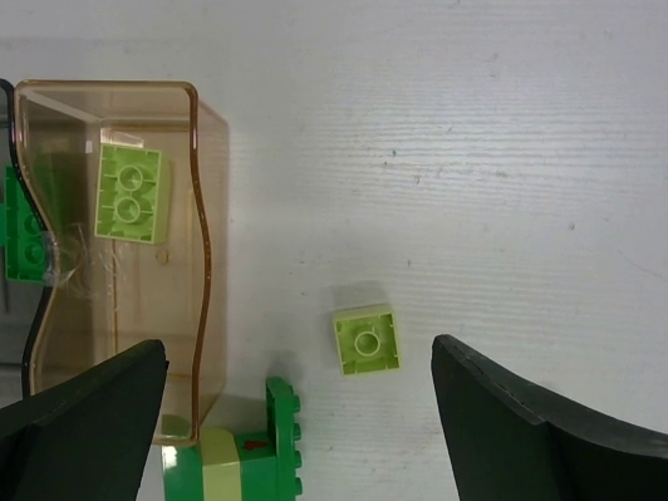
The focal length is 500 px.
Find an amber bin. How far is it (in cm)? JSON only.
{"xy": [121, 293], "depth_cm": 28.5}
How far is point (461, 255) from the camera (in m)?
0.27
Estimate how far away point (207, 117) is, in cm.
25.8
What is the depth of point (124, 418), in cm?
11.8
